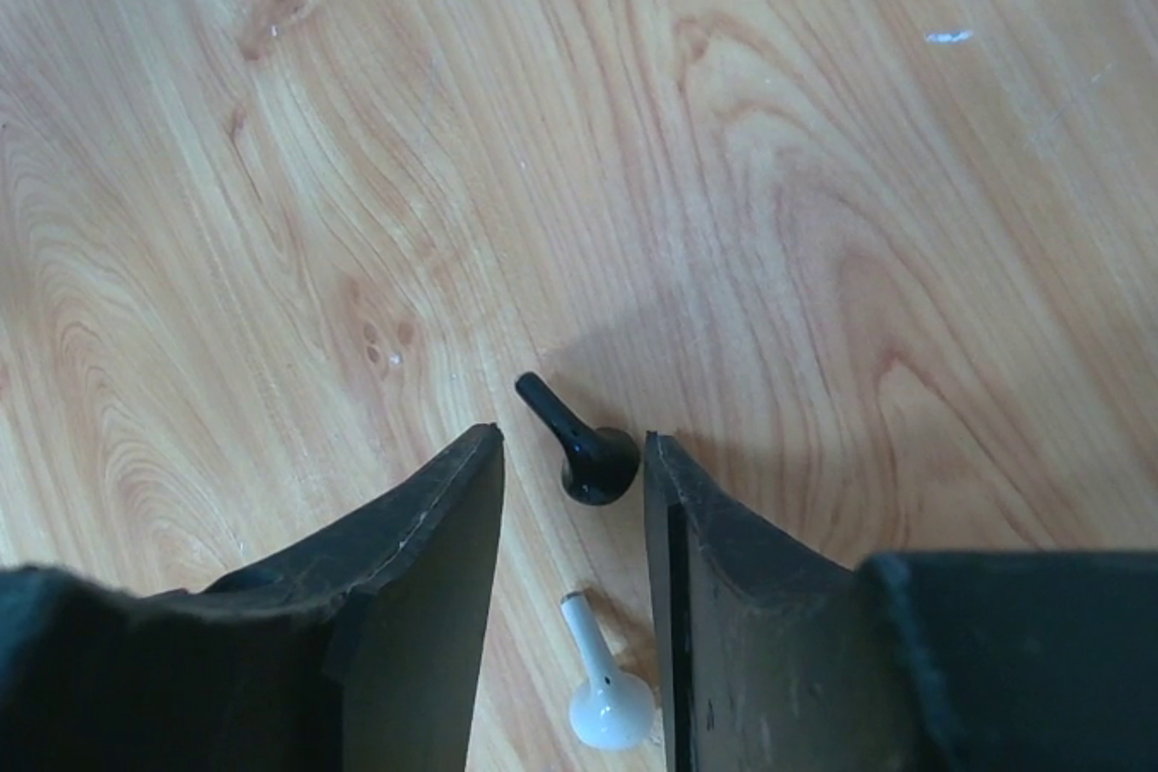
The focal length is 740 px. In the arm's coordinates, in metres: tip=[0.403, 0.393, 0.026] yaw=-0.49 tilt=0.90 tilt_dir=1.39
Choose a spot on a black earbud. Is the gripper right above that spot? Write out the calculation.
Black earbud: pixel (600, 451)
Going straight down, the gripper lands at: (581, 442)
Gap right in the picture ~ 0.004 m
Gap up in the picture ~ -0.001 m
Picture right, in the arm's axes = (cos(yaw), sin(yaw)) = (cos(-0.49), sin(-0.49)) = (0.882, -0.471)
Picture up, in the arm's axes = (-sin(yaw), cos(yaw)) = (0.471, 0.882)
Move = gap right * picture right + gap up * picture up = 0.004 * (0.882, -0.471) + (-0.001) * (0.471, 0.882) = (0.003, -0.003) m
New position = tip + move = (0.403, 0.393) + (0.003, -0.003) = (0.406, 0.390) m
Length of the move = sqrt(0.003**2 + (-0.003)**2) = 0.004 m
Lined up (within 0.02 m)? 0.004 < 0.02, so yes
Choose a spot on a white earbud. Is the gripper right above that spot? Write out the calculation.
White earbud: pixel (610, 711)
Going straight down, the gripper lands at: (581, 442)
Gap right in the picture ~ 0.008 m
Gap up in the picture ~ -0.053 m
Picture right, in the arm's axes = (cos(yaw), sin(yaw)) = (cos(-0.49), sin(-0.49)) = (0.882, -0.471)
Picture up, in the arm's axes = (-sin(yaw), cos(yaw)) = (0.471, 0.882)
Move = gap right * picture right + gap up * picture up = 0.008 * (0.882, -0.471) + (-0.053) * (0.471, 0.882) = (-0.018, -0.051) m
New position = tip + move = (0.403, 0.393) + (-0.018, -0.051) = (0.385, 0.342) m
Length of the move = sqrt((-0.018)**2 + (-0.051)**2) = 0.054 m
Lined up (within 0.02 m)? 0.054 >= 0.02, so no
